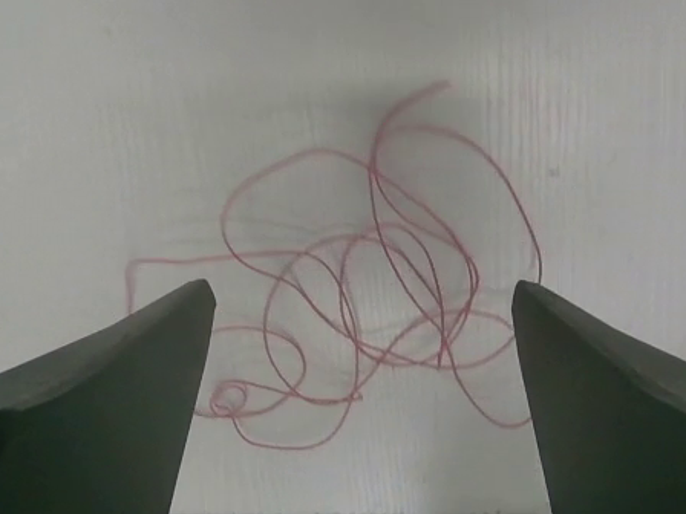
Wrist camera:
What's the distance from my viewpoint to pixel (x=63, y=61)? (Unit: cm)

around 28.1 centimeters

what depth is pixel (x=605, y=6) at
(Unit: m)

around 0.243 meters

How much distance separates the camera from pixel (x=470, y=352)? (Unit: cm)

around 29.4 centimeters

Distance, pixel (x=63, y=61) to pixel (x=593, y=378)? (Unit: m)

around 0.277 meters

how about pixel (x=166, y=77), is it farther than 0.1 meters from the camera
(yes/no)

yes

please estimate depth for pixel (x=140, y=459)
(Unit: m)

around 0.105 meters

